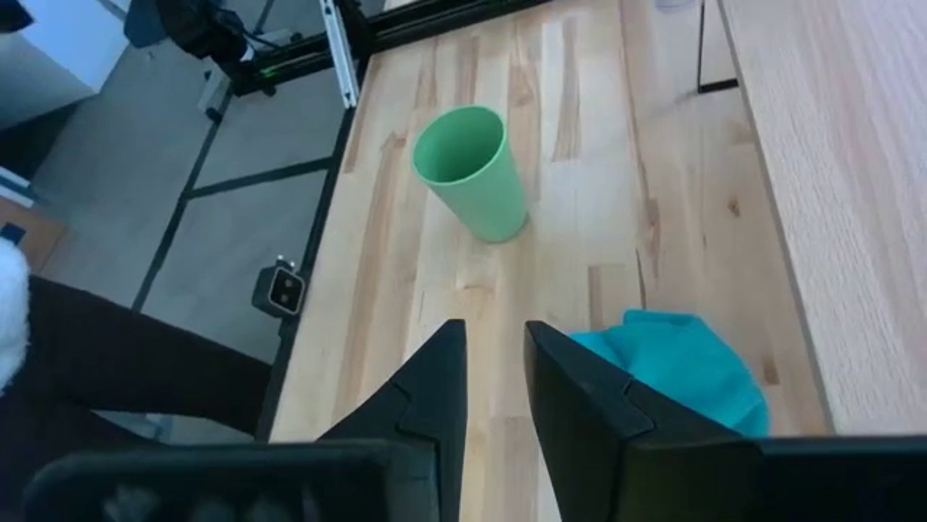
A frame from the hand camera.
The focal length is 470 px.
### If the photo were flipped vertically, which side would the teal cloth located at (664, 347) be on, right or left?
Right

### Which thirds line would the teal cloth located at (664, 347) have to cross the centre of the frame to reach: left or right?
Left

